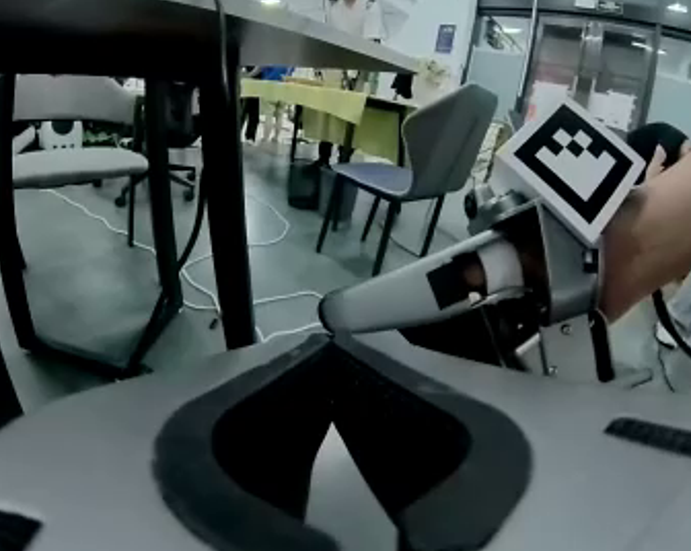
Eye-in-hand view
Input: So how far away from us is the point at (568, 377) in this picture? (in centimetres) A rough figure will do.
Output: 15 centimetres.
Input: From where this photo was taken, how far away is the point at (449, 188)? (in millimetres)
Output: 1066 millimetres.
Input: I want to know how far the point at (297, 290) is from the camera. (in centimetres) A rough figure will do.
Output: 115 centimetres.
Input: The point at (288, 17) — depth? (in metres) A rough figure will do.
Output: 0.17 metres.
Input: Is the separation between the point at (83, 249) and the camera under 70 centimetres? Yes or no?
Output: No.
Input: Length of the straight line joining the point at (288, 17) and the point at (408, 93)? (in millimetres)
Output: 4799 millimetres.
